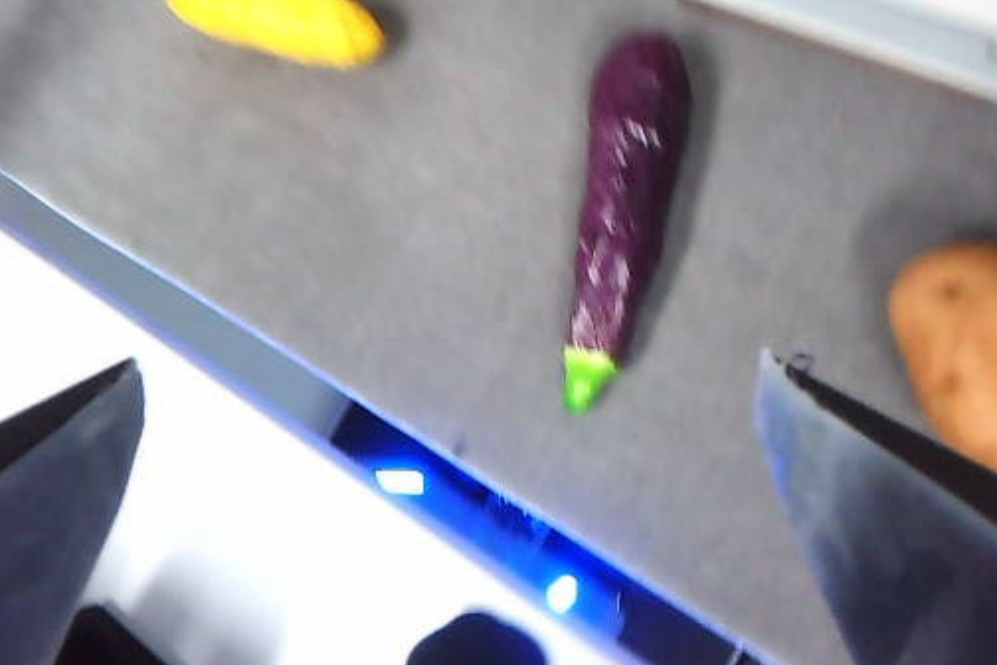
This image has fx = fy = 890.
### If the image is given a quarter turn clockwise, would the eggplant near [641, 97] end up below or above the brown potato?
Above.

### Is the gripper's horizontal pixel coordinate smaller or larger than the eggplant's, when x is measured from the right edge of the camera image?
Larger.

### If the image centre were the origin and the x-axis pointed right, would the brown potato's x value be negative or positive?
Positive.

